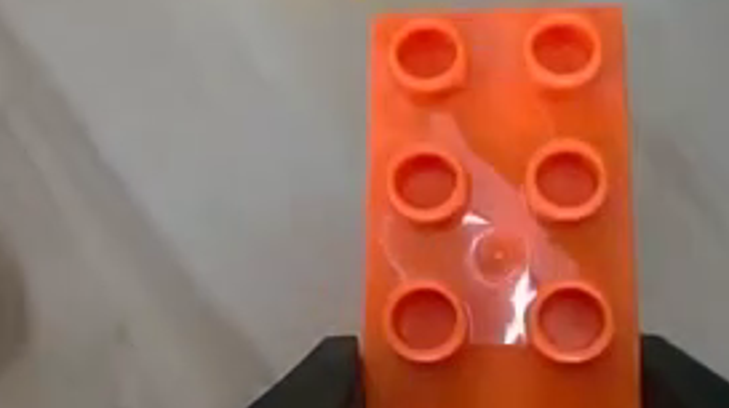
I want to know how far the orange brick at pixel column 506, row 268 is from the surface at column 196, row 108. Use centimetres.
7.6 centimetres
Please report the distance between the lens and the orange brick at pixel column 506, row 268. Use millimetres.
96 millimetres
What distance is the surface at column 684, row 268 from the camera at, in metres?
0.149 metres
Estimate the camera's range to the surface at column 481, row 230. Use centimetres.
9.8 centimetres
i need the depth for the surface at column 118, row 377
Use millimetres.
142 millimetres
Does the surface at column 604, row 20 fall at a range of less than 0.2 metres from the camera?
yes
